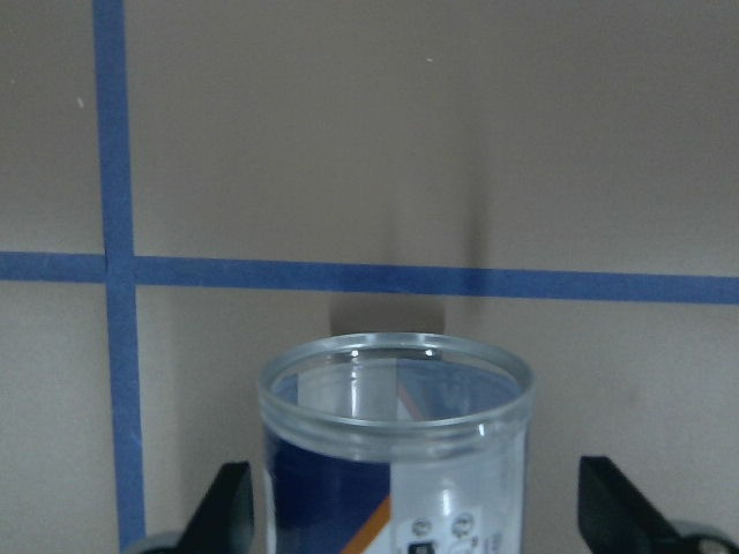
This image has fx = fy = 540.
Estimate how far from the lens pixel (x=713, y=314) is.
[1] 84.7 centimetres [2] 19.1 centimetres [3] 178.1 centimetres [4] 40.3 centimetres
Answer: 2
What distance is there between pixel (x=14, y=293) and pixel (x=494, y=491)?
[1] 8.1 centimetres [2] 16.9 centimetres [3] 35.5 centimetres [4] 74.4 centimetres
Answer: 2
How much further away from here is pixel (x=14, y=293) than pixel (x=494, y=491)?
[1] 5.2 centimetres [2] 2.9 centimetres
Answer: 1
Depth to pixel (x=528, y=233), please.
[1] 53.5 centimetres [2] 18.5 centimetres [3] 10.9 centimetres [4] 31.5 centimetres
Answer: 2
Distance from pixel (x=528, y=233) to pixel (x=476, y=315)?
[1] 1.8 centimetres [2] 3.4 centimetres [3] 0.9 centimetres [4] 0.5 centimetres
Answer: 2
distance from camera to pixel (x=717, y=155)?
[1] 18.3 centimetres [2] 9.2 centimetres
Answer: 1
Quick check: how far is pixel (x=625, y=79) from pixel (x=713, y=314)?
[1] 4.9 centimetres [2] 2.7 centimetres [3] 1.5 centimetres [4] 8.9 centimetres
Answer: 4
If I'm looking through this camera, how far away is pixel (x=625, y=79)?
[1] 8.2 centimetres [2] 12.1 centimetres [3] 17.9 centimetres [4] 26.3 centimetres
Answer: 3
